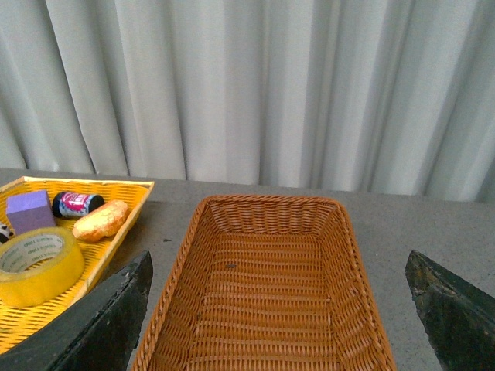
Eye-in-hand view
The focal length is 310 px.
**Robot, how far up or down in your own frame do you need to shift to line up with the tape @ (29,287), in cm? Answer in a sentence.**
In the wrist view, the vertical jog that puts the tool tip in line with the tape @ (29,287) is 24.4 cm down.

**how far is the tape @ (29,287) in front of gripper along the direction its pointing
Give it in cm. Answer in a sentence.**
Moving straight along its axis, the tool tip reaches the level of the tape @ (29,287) after 20.6 cm.

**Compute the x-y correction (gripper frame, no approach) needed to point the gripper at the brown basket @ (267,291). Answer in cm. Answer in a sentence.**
The in-plane displacement from the gripper axis to the brown basket @ (267,291) amounts to 1.8 cm right and 26.6 cm down.

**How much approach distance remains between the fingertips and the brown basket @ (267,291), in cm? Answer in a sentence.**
The remaining forward travel before the fingers are even with the brown basket @ (267,291) is 22.1 cm.

